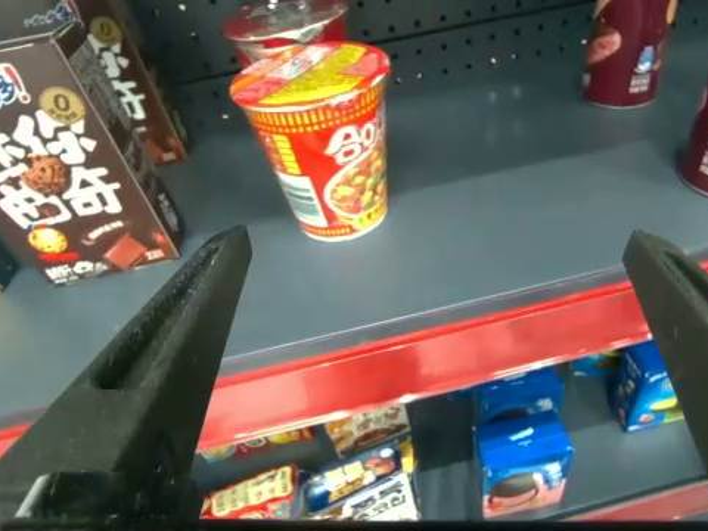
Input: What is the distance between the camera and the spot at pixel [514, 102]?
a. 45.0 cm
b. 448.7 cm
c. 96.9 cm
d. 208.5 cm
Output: a
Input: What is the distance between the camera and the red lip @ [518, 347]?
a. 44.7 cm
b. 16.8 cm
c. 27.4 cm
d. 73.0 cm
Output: c
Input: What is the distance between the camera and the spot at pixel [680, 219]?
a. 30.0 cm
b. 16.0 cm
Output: a
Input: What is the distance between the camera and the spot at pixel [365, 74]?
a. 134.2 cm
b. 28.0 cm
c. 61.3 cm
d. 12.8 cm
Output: b
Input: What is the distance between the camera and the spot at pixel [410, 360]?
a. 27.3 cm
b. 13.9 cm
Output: a
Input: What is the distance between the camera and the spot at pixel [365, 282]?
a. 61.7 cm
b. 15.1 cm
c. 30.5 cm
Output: c
